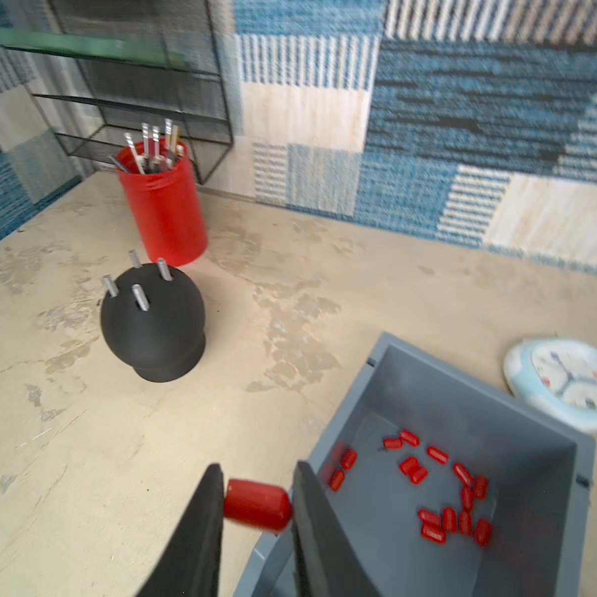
The gap between the jaw tips and the grey bin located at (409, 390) is about 26.1 cm.
